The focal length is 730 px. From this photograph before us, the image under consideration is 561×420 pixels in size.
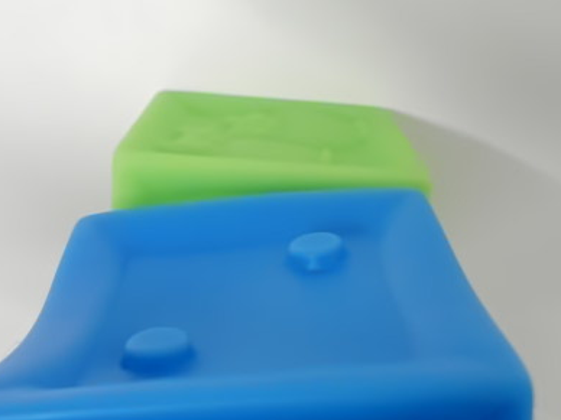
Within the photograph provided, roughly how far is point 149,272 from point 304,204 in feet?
0.082

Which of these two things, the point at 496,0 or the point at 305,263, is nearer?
the point at 305,263

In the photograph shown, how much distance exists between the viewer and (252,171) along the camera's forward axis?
124 millimetres

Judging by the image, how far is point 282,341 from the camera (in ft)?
0.266

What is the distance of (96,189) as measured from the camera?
17.7 cm

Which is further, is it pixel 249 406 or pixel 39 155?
pixel 39 155

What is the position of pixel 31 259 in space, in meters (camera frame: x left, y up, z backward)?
(0.062, -0.012, -0.183)

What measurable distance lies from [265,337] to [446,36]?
0.107 m

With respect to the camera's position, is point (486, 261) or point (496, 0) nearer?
point (496, 0)

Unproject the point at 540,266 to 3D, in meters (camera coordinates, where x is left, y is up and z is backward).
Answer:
(-0.064, -0.014, -0.184)

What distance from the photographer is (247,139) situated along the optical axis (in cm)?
14.0

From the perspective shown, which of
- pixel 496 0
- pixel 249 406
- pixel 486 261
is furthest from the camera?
pixel 486 261

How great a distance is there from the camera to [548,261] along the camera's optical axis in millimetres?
183

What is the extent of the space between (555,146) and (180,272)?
11.1cm

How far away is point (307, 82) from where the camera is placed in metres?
0.169

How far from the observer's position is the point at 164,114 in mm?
150

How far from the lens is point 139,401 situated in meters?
0.072

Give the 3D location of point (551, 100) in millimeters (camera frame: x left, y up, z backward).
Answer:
(-63, 26, -170)

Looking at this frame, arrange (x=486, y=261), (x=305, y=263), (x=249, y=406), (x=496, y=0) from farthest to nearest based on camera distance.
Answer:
1. (x=486, y=261)
2. (x=496, y=0)
3. (x=305, y=263)
4. (x=249, y=406)

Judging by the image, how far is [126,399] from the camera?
72 millimetres

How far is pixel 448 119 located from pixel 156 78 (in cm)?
6.9

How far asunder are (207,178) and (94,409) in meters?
0.057
